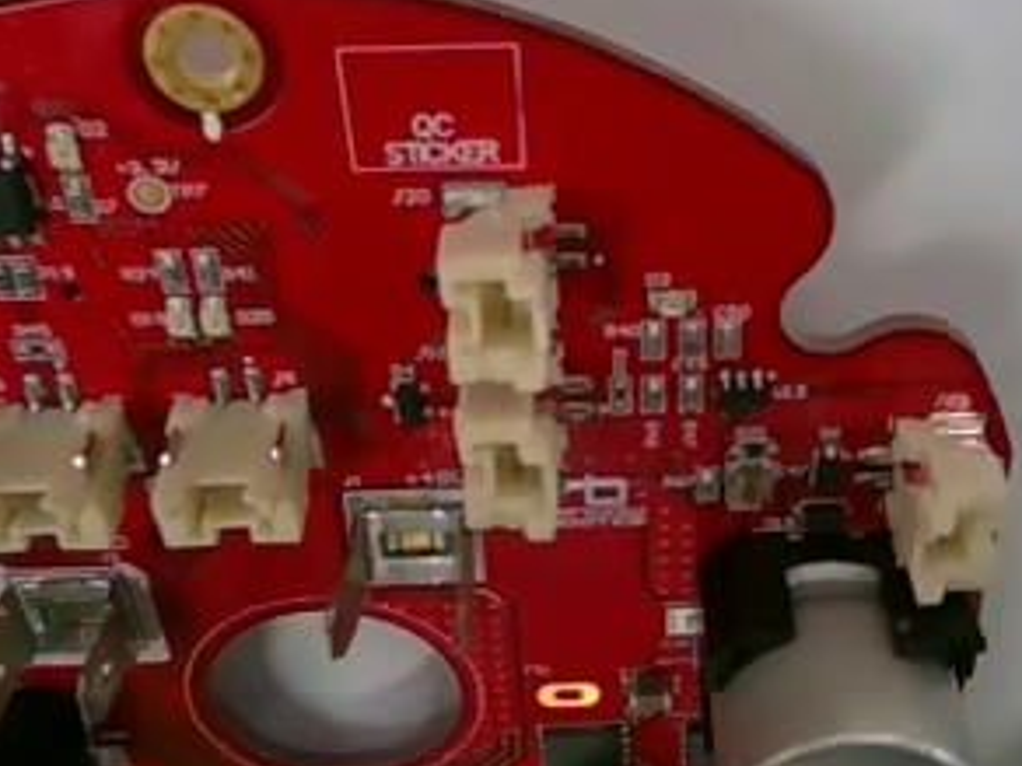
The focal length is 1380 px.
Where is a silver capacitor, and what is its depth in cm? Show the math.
Position in the image: (827, 757)
Edges: (716, 743), (965, 708)
Size in the image = √((965 − 716)² + (743 − 708)²) = 251 px
Real size ≈ 1.5 cm
Depth = focal length × real size / size in the image = 1380 × 1.5 / 251 = 8.2 cm
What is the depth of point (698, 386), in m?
0.083
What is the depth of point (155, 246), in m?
0.076
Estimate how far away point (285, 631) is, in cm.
9.7
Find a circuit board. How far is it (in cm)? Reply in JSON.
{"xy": [281, 211], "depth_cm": 7.5}
